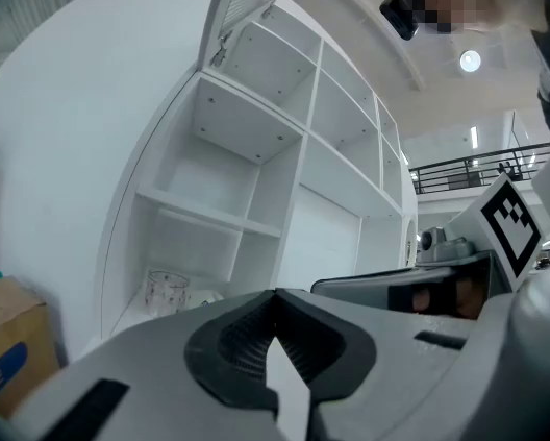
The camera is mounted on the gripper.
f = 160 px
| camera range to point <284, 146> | 39.4 cm |
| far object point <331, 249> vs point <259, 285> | point <331, 249> |
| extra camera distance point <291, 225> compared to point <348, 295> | 52.4 cm |
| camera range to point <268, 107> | 29.0 cm |
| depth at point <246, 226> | 26.4 cm |
